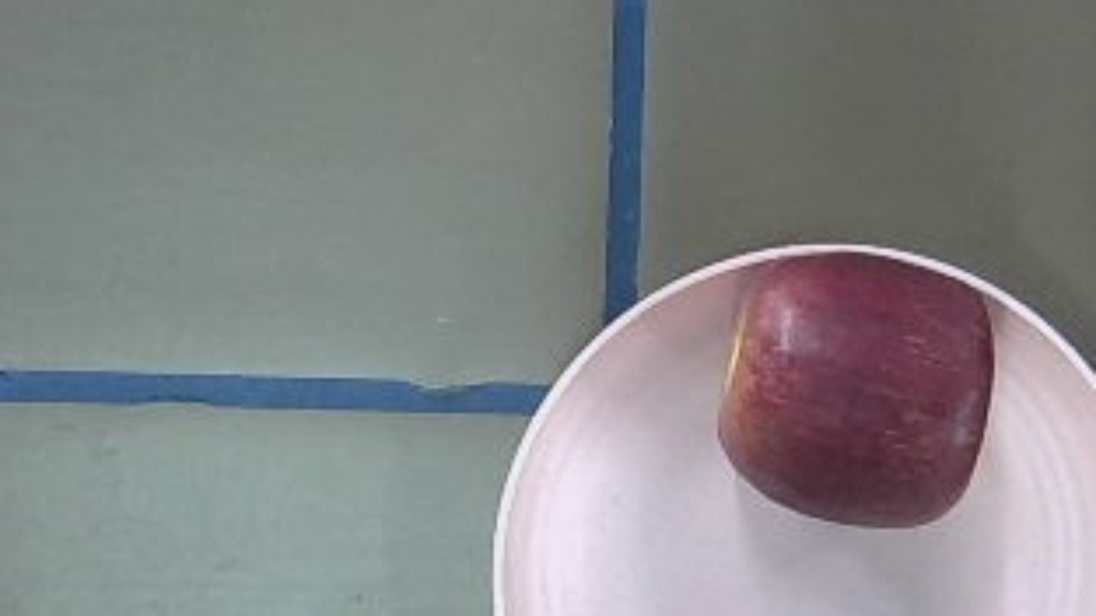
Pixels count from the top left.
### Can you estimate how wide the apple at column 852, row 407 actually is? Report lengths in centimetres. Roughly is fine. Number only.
7

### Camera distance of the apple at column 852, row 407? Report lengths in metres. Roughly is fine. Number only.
0.43

